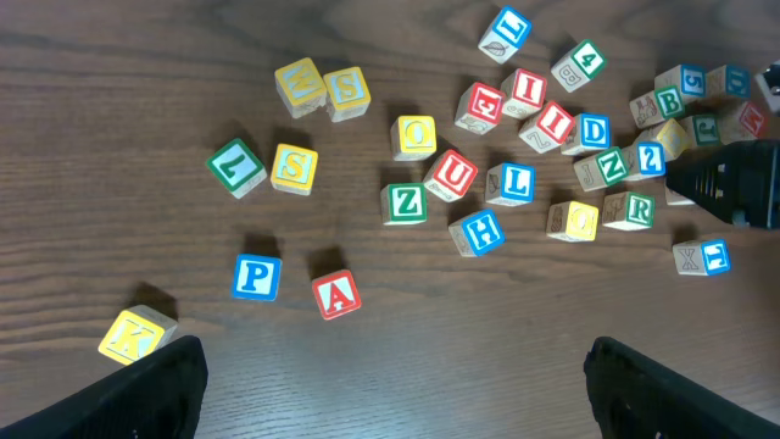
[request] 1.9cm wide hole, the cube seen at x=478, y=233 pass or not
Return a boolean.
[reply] False
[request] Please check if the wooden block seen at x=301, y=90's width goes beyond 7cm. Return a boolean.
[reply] False
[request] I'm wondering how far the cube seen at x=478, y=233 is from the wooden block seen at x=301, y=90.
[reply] ~17.7cm
